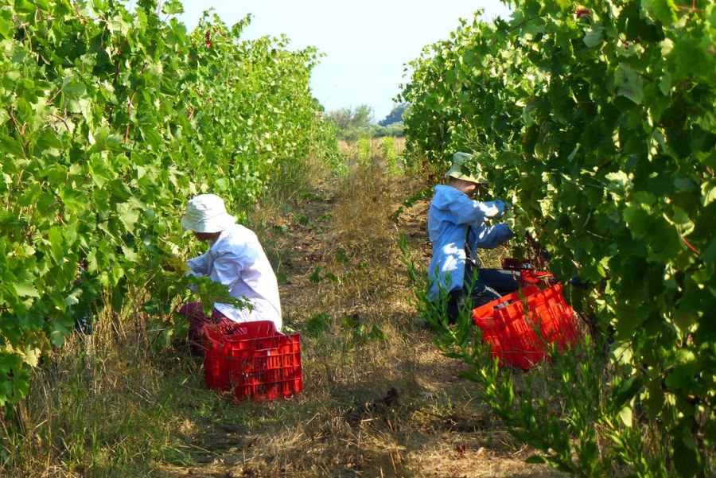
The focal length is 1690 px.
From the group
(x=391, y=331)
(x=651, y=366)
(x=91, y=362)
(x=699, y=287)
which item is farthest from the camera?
(x=391, y=331)

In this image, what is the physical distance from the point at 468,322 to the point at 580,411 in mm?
687

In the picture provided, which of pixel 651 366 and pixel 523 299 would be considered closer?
pixel 651 366

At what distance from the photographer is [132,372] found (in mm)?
8391

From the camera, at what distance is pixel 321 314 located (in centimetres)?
1212

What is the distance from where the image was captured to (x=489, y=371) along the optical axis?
5273 mm

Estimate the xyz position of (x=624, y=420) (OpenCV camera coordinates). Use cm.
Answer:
(73, 50, 464)

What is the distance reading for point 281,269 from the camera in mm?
16703

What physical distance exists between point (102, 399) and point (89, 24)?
2.06 metres

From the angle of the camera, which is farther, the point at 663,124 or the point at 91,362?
the point at 91,362

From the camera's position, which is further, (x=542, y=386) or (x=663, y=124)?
(x=542, y=386)

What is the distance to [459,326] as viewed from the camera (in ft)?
18.8

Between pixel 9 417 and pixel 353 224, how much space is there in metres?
11.8

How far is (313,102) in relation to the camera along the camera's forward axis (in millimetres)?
36719

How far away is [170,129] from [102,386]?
2.47 meters

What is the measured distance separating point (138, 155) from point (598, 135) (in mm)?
3212

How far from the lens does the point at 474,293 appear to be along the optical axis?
37.4 feet

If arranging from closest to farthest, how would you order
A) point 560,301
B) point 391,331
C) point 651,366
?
point 651,366, point 560,301, point 391,331

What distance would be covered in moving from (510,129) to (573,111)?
235 cm

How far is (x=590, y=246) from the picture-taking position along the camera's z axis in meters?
5.49

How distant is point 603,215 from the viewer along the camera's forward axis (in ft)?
15.9

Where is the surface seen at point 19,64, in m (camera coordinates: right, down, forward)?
(-1.30, -0.67, 6.48)

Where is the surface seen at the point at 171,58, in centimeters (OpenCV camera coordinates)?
(-104, -101, 942)
